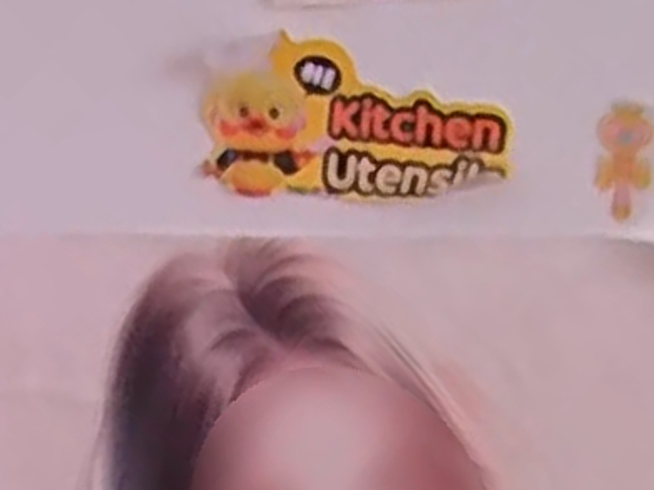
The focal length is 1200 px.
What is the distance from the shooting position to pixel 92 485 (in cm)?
24.6

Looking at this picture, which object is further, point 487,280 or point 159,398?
point 159,398

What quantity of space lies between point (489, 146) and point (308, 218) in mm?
37

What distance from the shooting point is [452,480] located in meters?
0.225

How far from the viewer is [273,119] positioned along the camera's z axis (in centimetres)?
22.9

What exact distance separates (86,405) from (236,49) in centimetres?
7.9

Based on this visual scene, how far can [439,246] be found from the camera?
8.63 inches

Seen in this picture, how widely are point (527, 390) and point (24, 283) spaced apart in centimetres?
10.3

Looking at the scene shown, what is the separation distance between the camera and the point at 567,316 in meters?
0.214

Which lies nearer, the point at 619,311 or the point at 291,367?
the point at 619,311

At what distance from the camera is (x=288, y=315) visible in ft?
0.756

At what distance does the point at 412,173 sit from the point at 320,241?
2.2cm

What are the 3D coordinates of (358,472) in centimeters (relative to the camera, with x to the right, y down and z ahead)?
(0.6, 4.3, 23.0)

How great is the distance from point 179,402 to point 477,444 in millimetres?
59

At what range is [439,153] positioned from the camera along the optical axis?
21.9 cm

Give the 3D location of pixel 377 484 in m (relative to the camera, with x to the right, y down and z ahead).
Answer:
(0.009, 0.045, 0.229)

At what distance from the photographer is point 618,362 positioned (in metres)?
0.212

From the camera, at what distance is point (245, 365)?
23.5 centimetres

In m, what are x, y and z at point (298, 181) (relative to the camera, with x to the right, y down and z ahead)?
(-0.005, -0.012, 0.228)

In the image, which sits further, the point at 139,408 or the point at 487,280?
the point at 139,408
